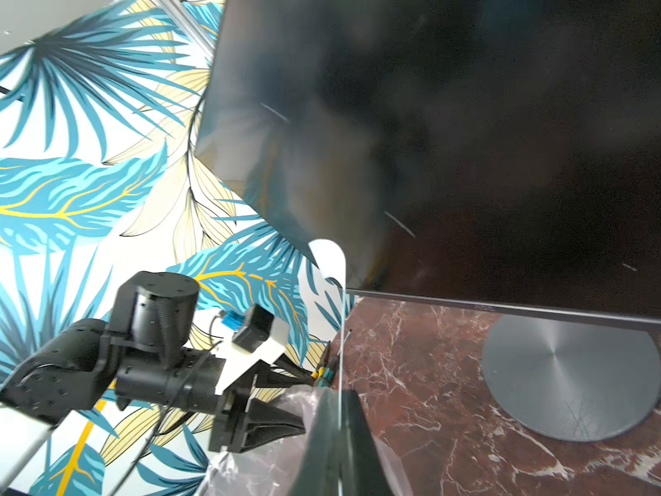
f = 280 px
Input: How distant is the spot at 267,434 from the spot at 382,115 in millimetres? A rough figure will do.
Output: approx. 309mm
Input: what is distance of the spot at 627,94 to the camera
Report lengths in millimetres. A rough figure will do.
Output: approx. 115mm
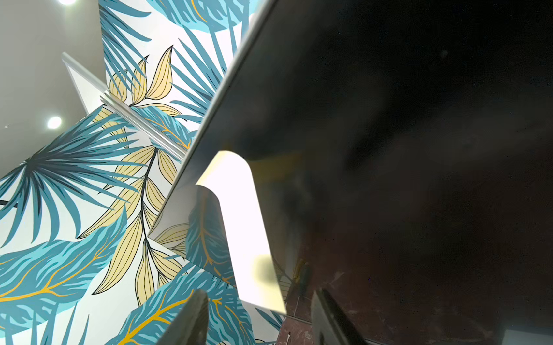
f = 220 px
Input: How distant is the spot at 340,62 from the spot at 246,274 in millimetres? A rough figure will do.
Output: approx. 102mm
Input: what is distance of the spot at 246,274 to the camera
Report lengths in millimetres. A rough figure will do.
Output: approx. 117mm
